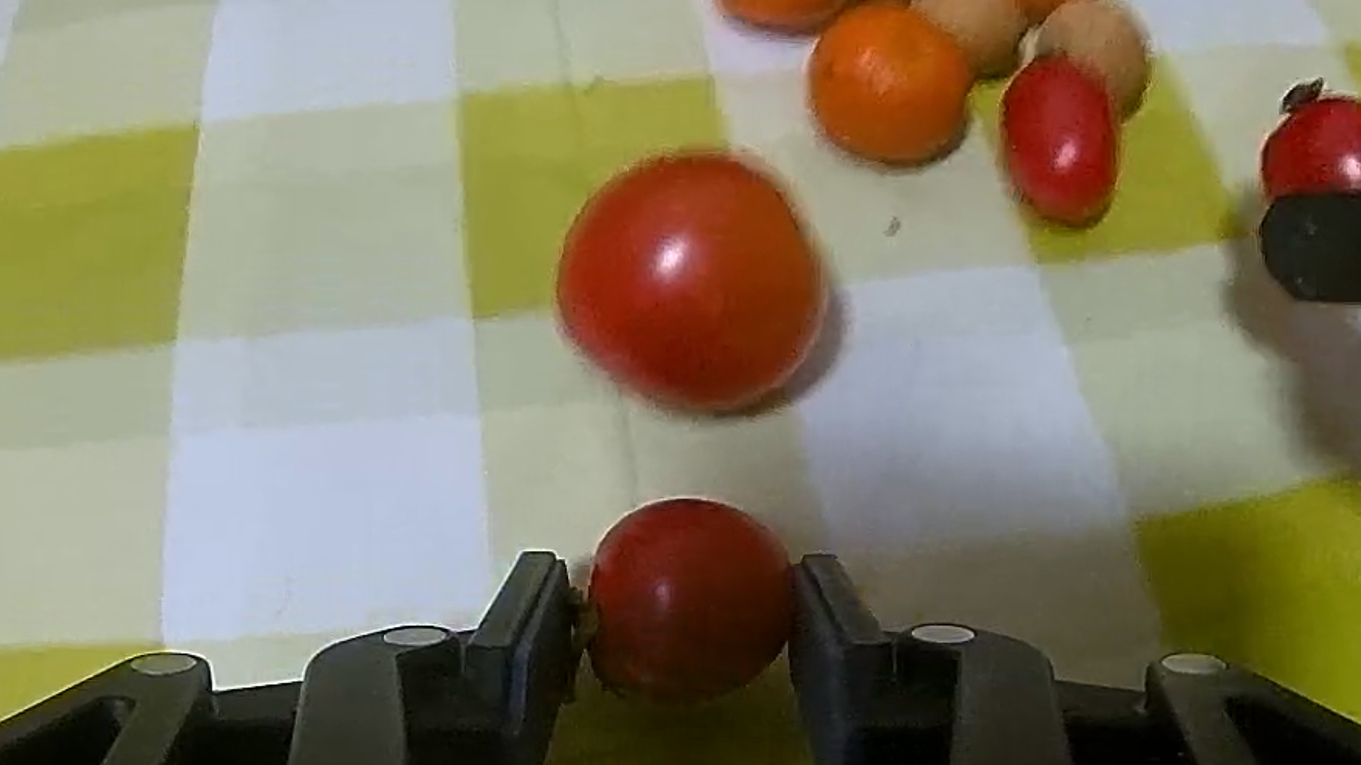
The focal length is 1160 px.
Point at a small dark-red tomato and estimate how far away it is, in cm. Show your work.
Pixel: (689, 595)
Edge pixels: (685, 499), (693, 700)
Apparent size = sqrt((693 - 685)^2 + (700 - 499)^2) = 201 px
Actual size ≈ 2.6 cm
Depth = focal length * actual size / apparent size = 1160 * 2.6 / 201 = 15.0 cm
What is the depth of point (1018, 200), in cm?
22.8
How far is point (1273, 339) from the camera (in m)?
0.214
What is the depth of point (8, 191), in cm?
21.0
